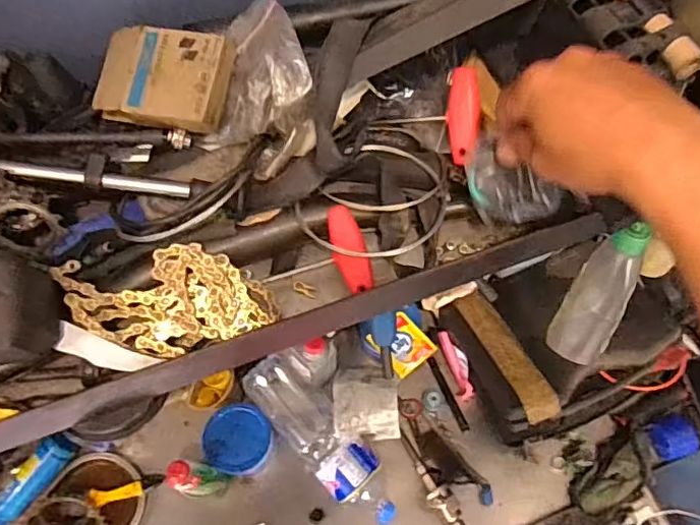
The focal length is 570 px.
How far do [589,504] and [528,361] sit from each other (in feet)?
0.803

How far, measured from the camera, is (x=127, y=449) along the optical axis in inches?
38.16

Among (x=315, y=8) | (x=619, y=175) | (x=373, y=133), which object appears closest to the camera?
(x=619, y=175)

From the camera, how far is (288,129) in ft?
1.399

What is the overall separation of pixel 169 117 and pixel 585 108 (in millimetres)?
281

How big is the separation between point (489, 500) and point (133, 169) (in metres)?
0.743

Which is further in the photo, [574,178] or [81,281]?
[81,281]

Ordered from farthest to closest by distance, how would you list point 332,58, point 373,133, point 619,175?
point 373,133 > point 332,58 > point 619,175

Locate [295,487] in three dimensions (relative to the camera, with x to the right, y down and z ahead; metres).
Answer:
(-0.086, 0.360, 0.925)

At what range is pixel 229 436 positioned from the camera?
0.884m

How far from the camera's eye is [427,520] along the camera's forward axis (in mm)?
909

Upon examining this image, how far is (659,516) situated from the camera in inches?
52.08

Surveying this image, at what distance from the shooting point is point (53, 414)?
393mm

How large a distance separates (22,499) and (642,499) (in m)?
1.317

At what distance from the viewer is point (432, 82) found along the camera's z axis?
486 millimetres

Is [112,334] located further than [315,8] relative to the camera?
No

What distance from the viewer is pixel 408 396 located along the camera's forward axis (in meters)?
1.002

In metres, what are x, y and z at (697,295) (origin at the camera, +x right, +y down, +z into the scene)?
(0.179, 0.017, 0.287)

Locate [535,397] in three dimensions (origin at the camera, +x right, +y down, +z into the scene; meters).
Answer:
(0.275, 0.200, 0.838)

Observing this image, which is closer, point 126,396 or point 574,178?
point 574,178

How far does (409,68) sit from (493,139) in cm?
10.2

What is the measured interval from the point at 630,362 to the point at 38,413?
819 mm

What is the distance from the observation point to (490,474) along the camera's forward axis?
0.919 meters
